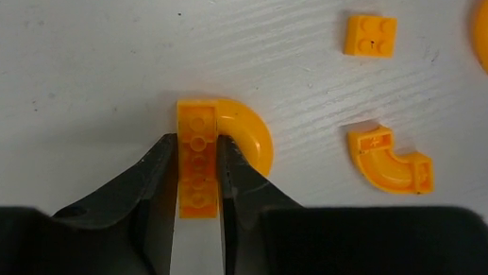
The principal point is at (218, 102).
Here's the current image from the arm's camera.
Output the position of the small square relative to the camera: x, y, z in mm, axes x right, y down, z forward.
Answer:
60, -26, 144
